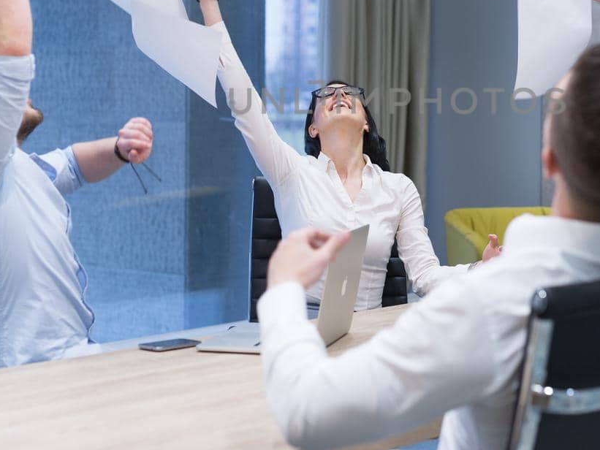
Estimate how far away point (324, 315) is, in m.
2.713
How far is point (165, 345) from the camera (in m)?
2.764
